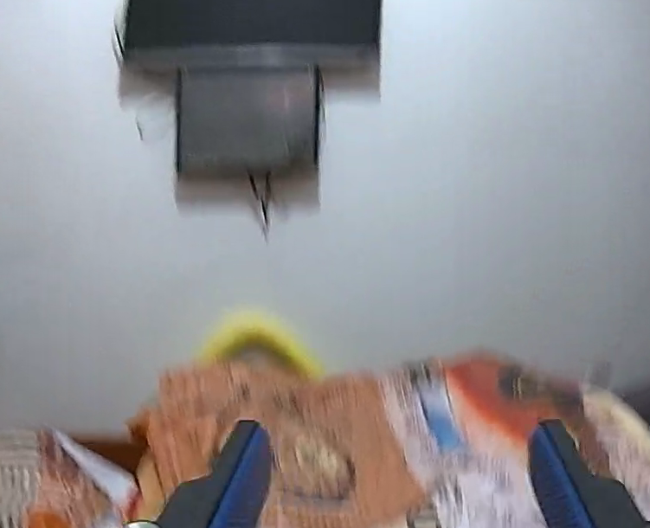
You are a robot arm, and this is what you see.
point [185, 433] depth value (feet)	2.3
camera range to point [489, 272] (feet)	5.4
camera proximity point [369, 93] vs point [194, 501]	point [194, 501]
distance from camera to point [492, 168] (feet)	5.2
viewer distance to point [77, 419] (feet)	5.2
